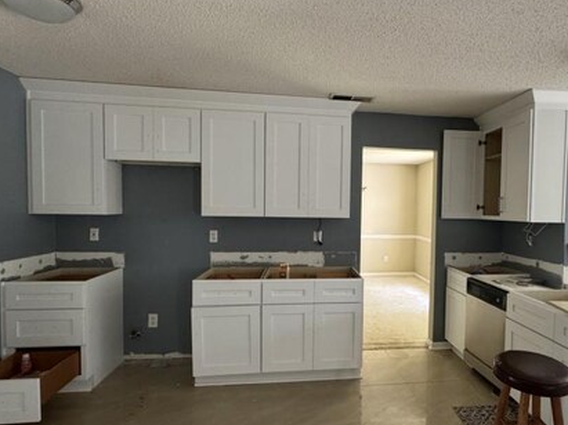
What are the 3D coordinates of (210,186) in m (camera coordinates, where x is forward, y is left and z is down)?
(3.30, 0.59, -0.21)

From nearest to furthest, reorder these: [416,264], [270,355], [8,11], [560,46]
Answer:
[560,46], [8,11], [270,355], [416,264]

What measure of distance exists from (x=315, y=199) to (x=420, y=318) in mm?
2538

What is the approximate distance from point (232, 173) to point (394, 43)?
70.0 inches

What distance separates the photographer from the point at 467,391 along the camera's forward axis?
266cm

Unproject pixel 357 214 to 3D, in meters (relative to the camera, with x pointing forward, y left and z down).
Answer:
(3.55, -0.77, 0.03)

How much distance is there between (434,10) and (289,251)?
2.48m

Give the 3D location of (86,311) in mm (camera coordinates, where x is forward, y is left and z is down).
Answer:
(3012, 1445, 761)

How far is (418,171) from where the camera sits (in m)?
7.52

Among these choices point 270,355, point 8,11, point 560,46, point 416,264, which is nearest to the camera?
point 560,46

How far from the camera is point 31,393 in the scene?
2458 mm

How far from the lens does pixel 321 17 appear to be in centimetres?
184

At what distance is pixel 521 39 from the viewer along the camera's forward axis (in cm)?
181

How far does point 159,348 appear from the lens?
3.64m

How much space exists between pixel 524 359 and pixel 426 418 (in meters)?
1.10

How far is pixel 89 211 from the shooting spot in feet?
11.0

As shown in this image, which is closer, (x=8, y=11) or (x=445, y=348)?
(x=8, y=11)

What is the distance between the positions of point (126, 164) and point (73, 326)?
1.45 m

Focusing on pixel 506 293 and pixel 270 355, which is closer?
pixel 506 293

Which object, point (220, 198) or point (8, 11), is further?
point (220, 198)

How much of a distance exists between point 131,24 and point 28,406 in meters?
2.33

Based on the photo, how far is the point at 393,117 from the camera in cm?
357

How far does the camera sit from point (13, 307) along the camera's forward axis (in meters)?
3.02
